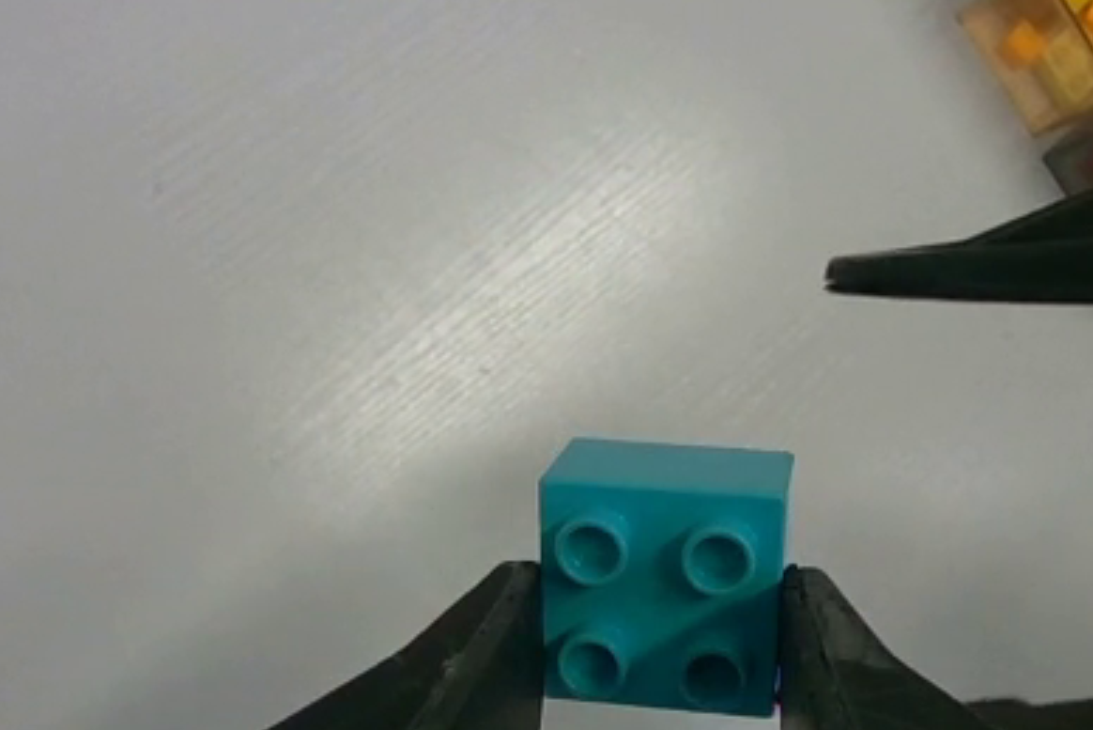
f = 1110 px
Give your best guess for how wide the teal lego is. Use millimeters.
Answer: Approximately 30 mm
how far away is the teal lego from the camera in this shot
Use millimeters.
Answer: Approximately 138 mm
